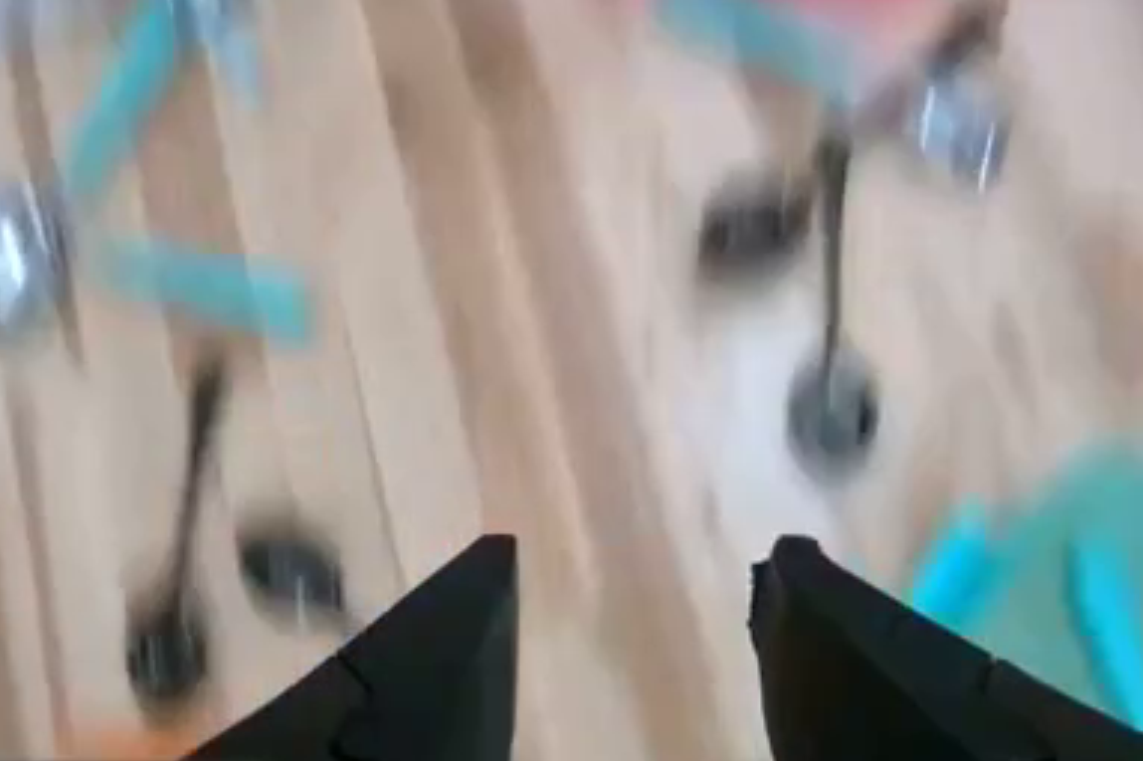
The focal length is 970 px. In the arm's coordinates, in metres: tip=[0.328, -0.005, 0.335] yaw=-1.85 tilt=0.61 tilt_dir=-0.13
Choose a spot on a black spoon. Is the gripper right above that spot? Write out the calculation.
Black spoon: pixel (168, 619)
Where the gripper would land: (645, 636)
Gap right in the image ≈ -0.222 m
Gap up in the image ≈ 0.008 m
Image right, in the arm's axes = (cos(yaw), sin(yaw)) = (cos(-1.85), sin(-1.85)) = (-0.276, -0.961)
Image up, in the arm's axes = (-sin(yaw), cos(yaw)) = (0.961, -0.276)
Move = gap right * image right + gap up * image up = -0.222 * (-0.276, -0.961) + 0.008 * (0.961, -0.276) = (0.069, 0.211) m
Goal = tip + move = (0.328, -0.005) + (0.069, 0.211) = (0.397, 0.206) m
Distance to move = sqrt(0.069^2 + 0.211^2) = 0.222 m
Lined up (within 0.02 m)? 0.222 >= 0.02, so no
